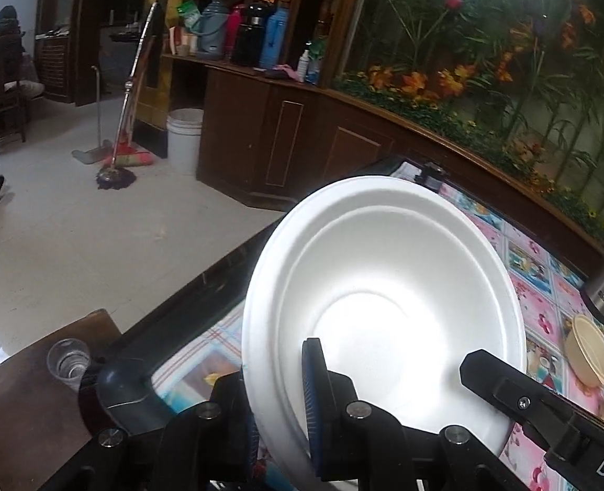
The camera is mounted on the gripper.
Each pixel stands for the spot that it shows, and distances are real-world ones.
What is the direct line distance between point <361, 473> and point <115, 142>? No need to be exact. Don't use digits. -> Two hundred sixteen centimetres.
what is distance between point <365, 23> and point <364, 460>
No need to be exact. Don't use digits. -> One hundred sixty-nine centimetres.
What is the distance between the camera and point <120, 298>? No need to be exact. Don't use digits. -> One hundred thirteen centimetres.
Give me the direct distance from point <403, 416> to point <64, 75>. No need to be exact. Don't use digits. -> Four hundred five centimetres.
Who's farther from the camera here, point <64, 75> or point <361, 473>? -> Point <64, 75>.
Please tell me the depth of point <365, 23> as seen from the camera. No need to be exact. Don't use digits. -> One hundred twenty-eight centimetres.
